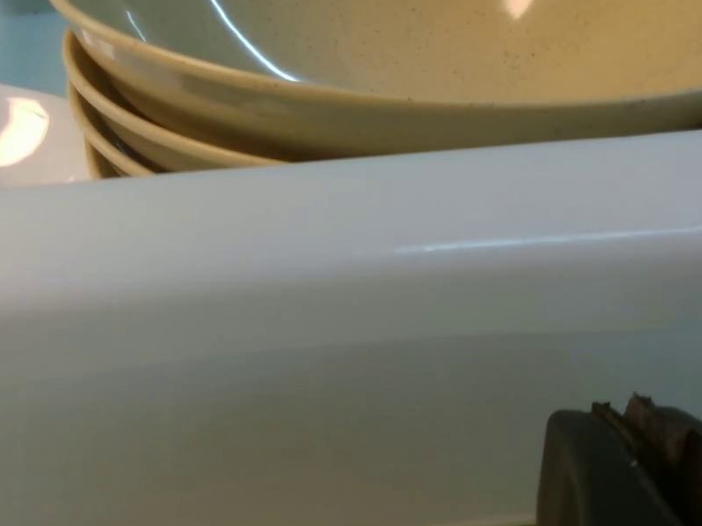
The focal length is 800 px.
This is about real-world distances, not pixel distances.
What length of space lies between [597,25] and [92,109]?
0.642 ft

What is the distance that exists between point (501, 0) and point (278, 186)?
0.770 ft

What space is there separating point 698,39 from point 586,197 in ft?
0.50

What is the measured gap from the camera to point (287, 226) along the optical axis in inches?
5.46

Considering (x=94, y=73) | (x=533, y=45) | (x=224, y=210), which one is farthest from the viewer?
(x=533, y=45)

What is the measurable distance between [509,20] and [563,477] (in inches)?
10.66

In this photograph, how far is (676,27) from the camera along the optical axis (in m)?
0.28

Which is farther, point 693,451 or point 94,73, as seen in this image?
point 94,73

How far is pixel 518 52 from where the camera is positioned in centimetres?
33.5

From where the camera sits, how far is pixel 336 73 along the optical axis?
1.148 ft

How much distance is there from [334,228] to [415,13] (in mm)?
238

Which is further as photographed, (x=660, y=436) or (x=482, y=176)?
(x=482, y=176)

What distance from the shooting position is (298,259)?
136mm

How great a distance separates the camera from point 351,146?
195 millimetres

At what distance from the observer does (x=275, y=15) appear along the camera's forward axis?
0.34 meters

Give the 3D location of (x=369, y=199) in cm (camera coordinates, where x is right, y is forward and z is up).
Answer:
(0.3, 14.1, 1.1)

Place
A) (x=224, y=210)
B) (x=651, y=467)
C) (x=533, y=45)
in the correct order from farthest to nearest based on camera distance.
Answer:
(x=533, y=45) > (x=224, y=210) > (x=651, y=467)

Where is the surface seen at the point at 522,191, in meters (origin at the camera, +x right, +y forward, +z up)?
(0.031, 0.145, 0.013)

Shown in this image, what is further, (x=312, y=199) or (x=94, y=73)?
(x=94, y=73)

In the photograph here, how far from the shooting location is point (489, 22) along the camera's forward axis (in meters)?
0.34

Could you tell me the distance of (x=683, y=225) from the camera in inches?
5.87

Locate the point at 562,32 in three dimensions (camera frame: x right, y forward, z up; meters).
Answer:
(0.084, 0.325, 0.092)
